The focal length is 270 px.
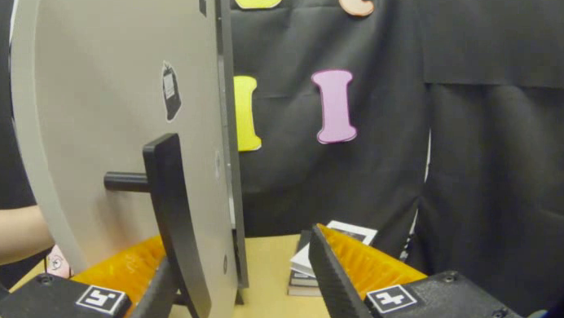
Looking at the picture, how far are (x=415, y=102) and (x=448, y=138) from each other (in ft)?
0.70

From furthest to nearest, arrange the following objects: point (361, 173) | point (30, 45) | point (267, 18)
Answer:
point (361, 173)
point (267, 18)
point (30, 45)

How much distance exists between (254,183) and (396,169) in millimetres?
566

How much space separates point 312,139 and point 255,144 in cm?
19.9

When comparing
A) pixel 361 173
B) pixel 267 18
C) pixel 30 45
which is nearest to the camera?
pixel 30 45

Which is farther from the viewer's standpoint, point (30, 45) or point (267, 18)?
point (267, 18)

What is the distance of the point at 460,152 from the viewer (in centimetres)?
83.0

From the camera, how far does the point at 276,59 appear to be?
0.83m

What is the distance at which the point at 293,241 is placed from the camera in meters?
0.82

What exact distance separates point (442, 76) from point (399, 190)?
0.55 meters

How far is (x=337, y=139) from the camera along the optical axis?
0.92m

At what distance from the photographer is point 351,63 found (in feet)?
2.82

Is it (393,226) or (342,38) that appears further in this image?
(393,226)

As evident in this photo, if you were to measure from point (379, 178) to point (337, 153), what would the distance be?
226mm

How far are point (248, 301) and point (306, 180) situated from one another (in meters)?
0.51

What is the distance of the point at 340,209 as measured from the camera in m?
0.99

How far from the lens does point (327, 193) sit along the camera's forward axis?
960mm

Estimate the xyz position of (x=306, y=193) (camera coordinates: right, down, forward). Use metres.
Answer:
(0.089, 0.143, 0.944)

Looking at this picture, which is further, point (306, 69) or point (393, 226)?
point (393, 226)

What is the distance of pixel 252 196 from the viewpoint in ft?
2.98

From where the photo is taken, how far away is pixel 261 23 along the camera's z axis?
2.547 ft

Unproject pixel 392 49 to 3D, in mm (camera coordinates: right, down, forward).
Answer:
(451, -467, 882)

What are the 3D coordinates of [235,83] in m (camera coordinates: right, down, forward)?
(-0.149, -0.281, 0.819)
